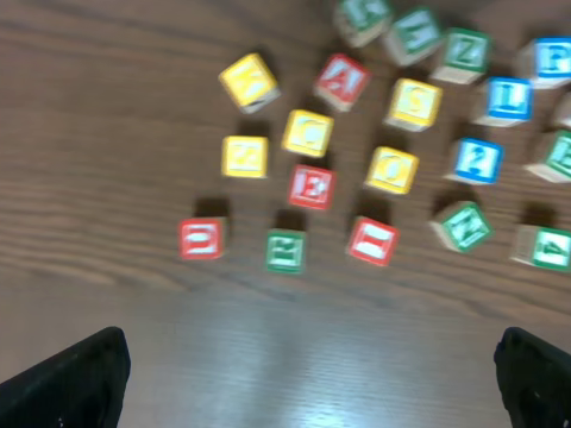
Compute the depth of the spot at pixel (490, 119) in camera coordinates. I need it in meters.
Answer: 0.286 m from the camera.
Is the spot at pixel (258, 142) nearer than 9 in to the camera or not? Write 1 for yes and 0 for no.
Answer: 0
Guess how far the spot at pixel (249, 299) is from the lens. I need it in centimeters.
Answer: Roughly 33.2 cm from the viewpoint.
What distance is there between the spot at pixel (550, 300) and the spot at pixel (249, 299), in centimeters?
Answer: Best guess: 25.5 cm.
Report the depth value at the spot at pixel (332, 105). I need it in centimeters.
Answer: The depth is 31.4 cm.
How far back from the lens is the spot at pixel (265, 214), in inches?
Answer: The depth is 12.9 in.
